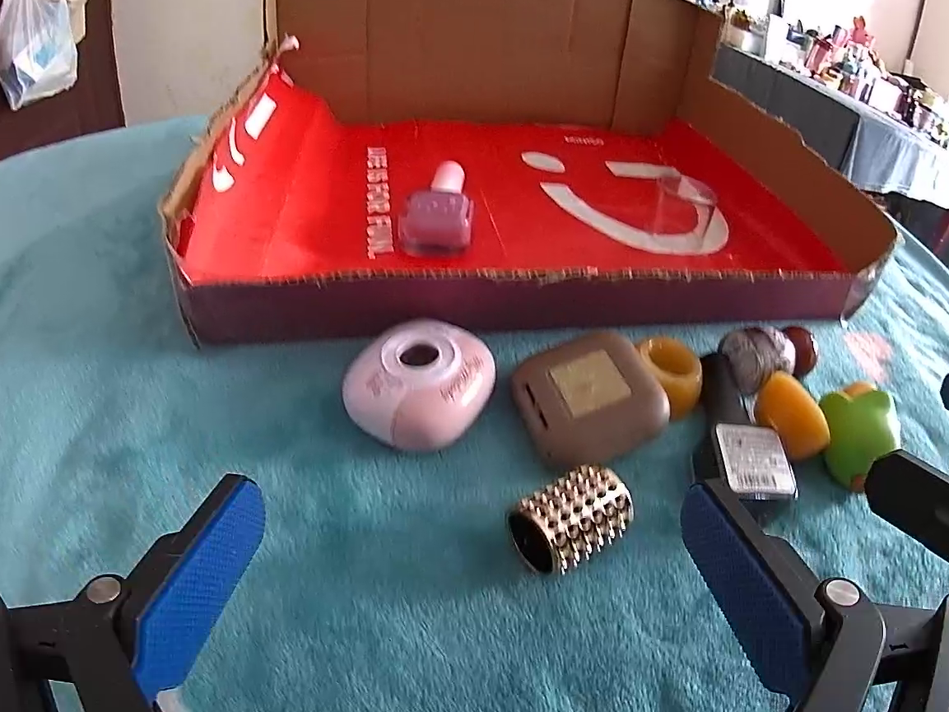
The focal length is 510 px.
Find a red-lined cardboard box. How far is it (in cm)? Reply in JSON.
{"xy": [516, 304], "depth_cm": 19.5}
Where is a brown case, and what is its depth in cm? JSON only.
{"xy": [589, 396], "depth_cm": 16.9}
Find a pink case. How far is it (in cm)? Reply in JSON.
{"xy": [421, 380], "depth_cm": 16.2}
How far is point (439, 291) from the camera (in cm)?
18.2
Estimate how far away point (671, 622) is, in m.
0.128
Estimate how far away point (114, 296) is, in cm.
21.1
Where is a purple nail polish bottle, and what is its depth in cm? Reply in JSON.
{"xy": [438, 218], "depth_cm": 24.3}
